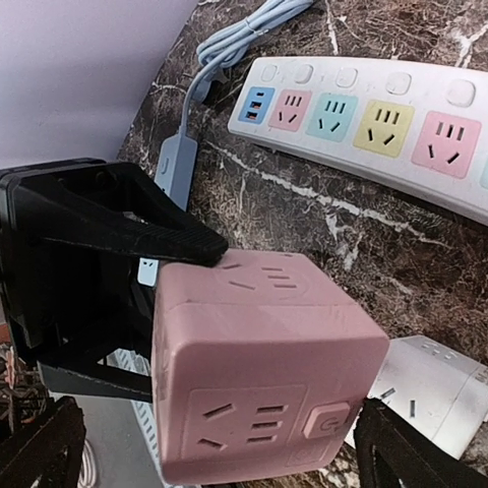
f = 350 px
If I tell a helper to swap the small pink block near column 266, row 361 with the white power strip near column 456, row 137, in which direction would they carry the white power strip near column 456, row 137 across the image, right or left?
left
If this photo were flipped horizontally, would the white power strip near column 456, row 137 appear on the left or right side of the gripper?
left
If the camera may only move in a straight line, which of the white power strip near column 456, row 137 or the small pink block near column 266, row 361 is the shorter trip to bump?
the small pink block
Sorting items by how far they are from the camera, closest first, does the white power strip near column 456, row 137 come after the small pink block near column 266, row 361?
yes
